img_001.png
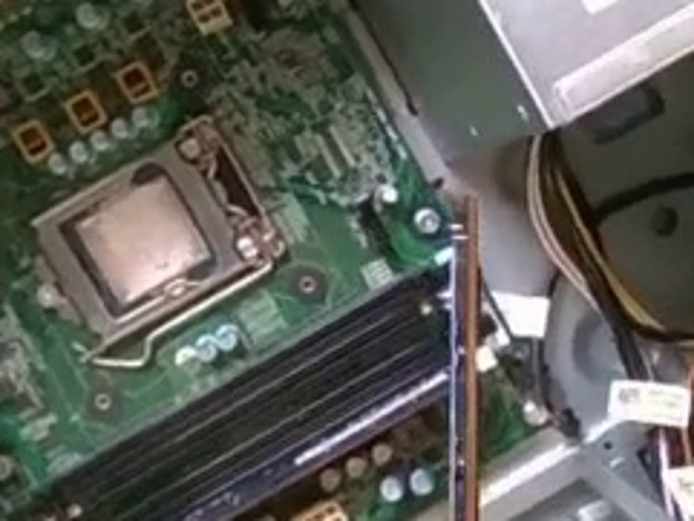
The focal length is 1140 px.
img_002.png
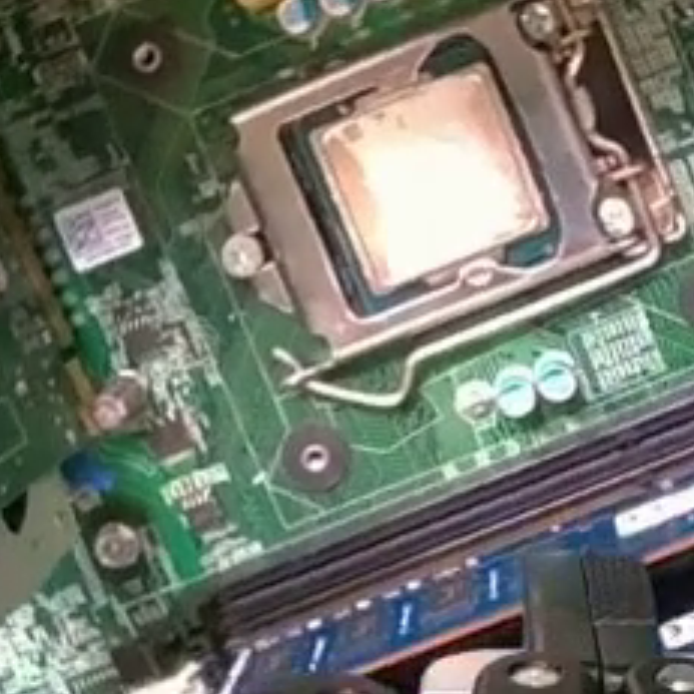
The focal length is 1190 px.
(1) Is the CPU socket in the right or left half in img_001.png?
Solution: left
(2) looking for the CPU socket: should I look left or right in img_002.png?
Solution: right
